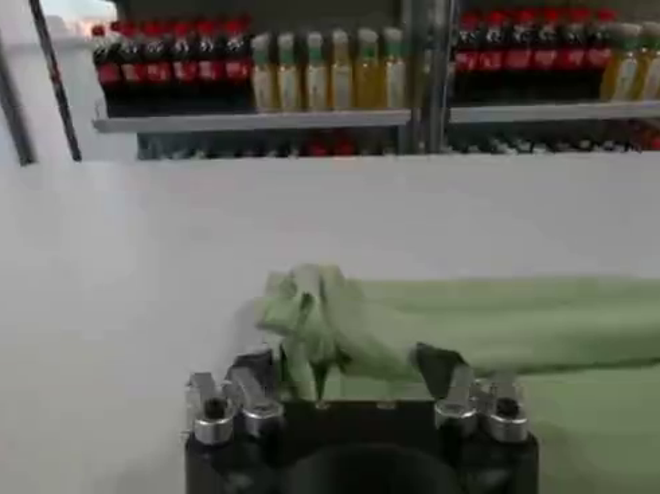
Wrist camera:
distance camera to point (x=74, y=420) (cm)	20.2
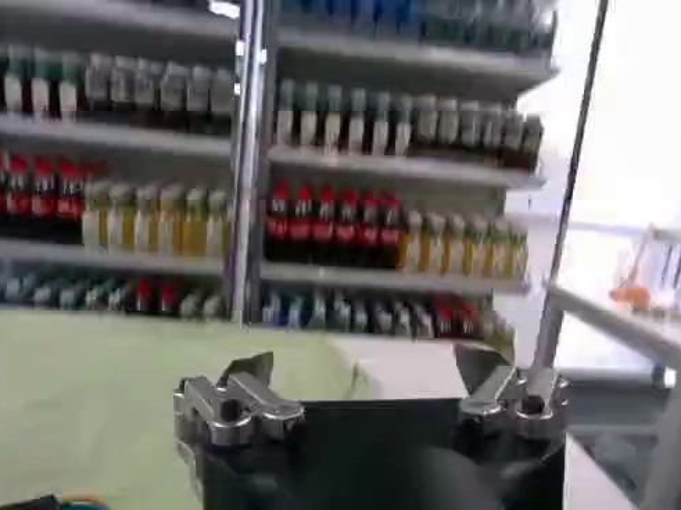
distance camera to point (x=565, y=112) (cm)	191.2
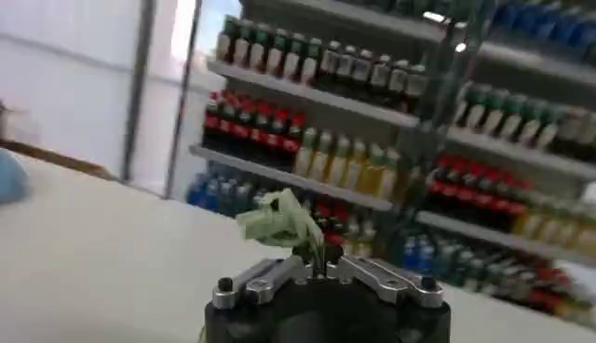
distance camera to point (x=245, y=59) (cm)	127.3
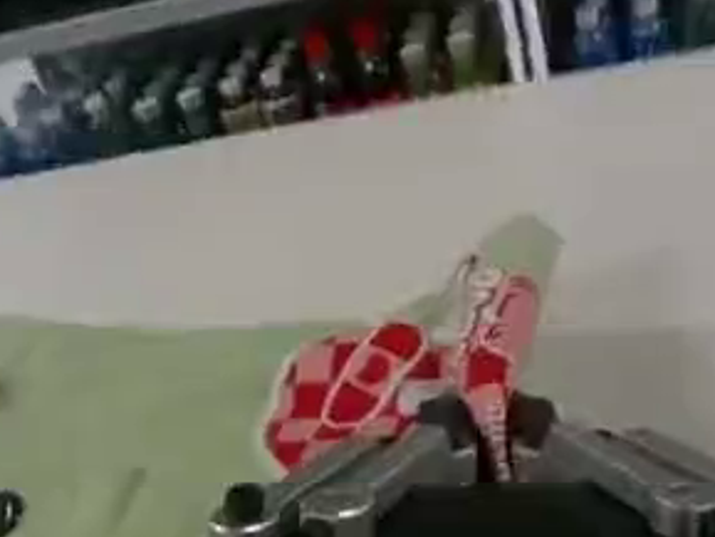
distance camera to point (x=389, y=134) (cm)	43.8
